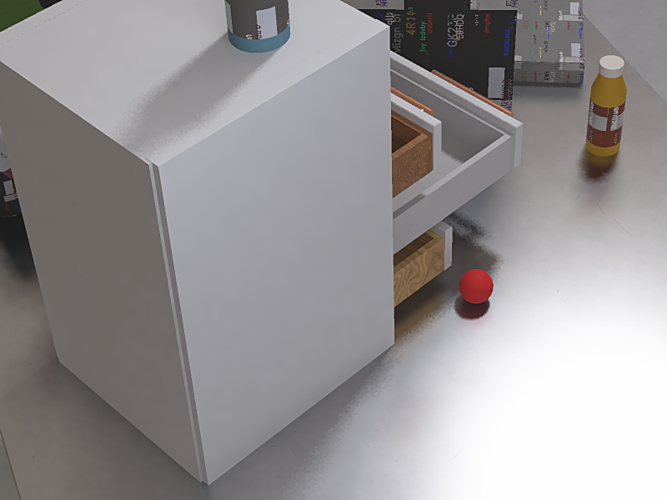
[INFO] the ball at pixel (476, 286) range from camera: 168 centimeters
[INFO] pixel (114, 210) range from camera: 134 centimeters
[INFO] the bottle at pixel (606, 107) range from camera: 184 centimeters
